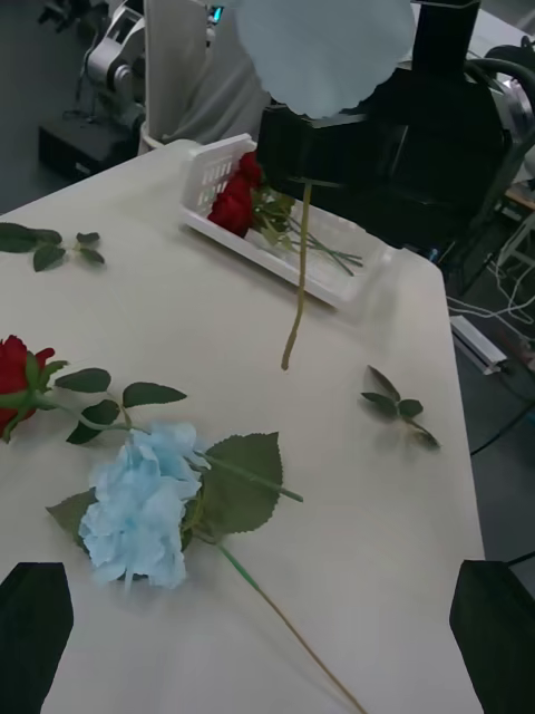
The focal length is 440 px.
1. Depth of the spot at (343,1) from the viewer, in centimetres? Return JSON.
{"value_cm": 9.7}
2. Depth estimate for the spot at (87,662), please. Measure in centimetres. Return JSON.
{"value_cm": 28.9}
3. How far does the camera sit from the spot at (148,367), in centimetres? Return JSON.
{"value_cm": 49.7}
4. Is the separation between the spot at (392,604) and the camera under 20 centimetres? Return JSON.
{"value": false}
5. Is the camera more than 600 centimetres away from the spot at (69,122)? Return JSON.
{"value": false}
